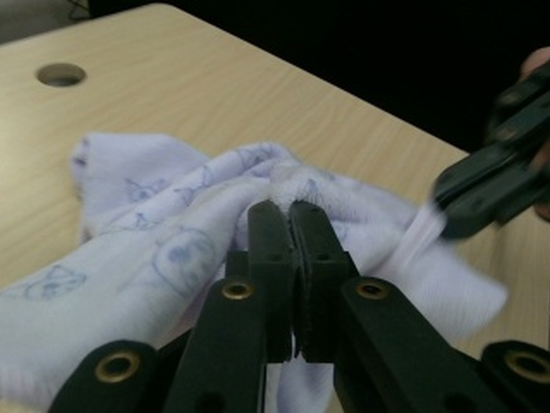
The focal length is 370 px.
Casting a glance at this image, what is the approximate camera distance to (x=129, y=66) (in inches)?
16.86

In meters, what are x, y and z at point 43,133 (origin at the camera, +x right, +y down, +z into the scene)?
(-0.211, -0.067, 0.324)

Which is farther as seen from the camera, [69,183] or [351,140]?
[351,140]

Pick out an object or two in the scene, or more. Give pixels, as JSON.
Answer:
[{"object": "cloth", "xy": [167, 250]}]

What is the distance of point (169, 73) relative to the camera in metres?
0.439

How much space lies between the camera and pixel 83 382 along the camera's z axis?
5.0 centimetres

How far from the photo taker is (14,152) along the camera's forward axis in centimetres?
30.0

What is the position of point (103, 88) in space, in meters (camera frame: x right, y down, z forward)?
(-0.184, -0.127, 0.388)

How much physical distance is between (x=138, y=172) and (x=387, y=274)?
0.199 m

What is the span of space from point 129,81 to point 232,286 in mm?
401

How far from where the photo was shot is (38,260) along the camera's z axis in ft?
0.802

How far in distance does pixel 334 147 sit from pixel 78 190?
0.263 m

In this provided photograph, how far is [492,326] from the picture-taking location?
30.5 cm

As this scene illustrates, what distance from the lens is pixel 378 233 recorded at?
14.7cm

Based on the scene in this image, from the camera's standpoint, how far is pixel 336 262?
0.078m

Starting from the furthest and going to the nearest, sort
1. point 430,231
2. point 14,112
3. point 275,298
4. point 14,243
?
point 14,112
point 14,243
point 430,231
point 275,298

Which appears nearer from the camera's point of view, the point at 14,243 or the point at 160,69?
the point at 14,243

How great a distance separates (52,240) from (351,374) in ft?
0.842
